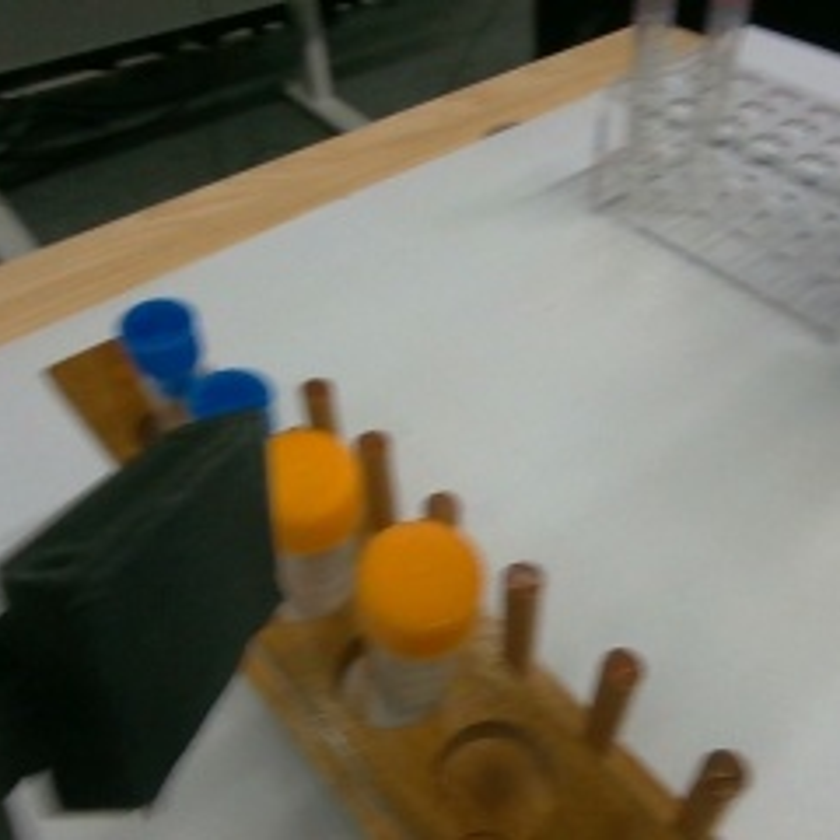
[request] What should the robot do to move the orange cap @ (418,589) to where the orange-capped tube @ (309,460) is? Give the distances along the camera's left/right, up/down and forward/back. [centimeters] Count right and down and forward as positive.
[reply] (-2.2, -2.0, 1.6)
[request] Is the orange cap @ (418,589) narrow enough to fit in a gripper that opens to 3 cm? (yes/no)
[reply] Yes.
